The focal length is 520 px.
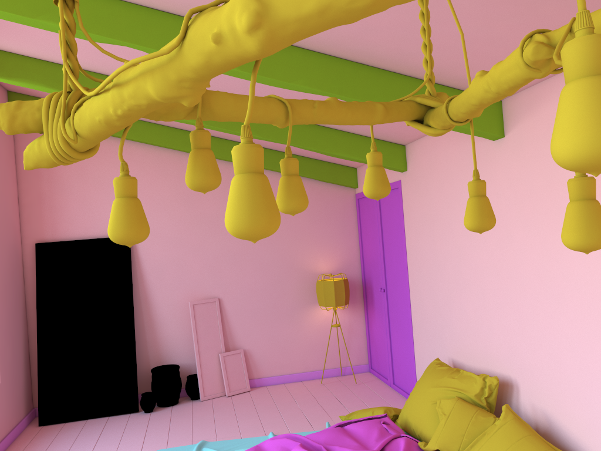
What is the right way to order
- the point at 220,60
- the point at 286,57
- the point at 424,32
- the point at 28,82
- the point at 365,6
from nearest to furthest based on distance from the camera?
the point at 365,6 < the point at 220,60 < the point at 424,32 < the point at 286,57 < the point at 28,82

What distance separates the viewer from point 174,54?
0.96m

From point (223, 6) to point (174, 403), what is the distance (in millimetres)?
6470

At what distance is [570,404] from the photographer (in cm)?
344

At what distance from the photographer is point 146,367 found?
690 cm

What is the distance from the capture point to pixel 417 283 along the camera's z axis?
5680 mm

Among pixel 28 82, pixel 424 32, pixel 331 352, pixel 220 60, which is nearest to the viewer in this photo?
pixel 220 60

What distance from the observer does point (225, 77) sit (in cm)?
455

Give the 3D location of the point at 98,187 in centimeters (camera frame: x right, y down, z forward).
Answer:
(-265, -58, 683)

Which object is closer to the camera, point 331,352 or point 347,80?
point 347,80

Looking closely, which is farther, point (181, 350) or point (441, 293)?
point (181, 350)

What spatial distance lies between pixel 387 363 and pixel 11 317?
4.60m

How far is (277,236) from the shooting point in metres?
7.30

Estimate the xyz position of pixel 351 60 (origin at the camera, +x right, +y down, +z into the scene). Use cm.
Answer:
(36, -121, 370)

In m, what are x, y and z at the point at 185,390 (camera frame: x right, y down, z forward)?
(-1.54, 2.12, 6.97)

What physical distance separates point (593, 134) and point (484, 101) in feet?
2.89

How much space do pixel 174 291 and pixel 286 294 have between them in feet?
5.05

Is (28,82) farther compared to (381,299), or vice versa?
(381,299)

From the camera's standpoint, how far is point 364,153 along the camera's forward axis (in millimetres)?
5619

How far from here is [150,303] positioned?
273 inches

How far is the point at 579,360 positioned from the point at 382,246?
11.3 ft

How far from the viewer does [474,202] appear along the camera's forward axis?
170 centimetres

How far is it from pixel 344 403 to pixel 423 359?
46.4 inches
